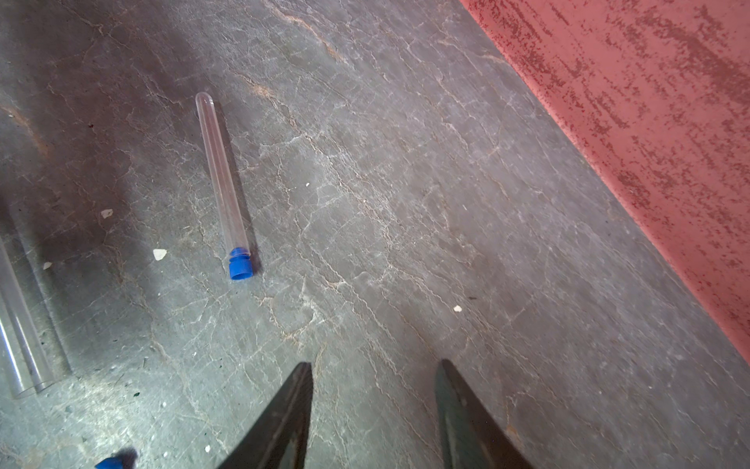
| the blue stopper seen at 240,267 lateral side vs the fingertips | left |
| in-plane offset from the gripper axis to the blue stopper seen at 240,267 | 96 mm to the left / 20 mm down |
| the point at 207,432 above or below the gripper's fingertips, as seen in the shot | below |
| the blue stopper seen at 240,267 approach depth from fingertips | 97 mm |
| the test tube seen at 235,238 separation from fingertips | 164 mm |
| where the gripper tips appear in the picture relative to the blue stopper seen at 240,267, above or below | below |
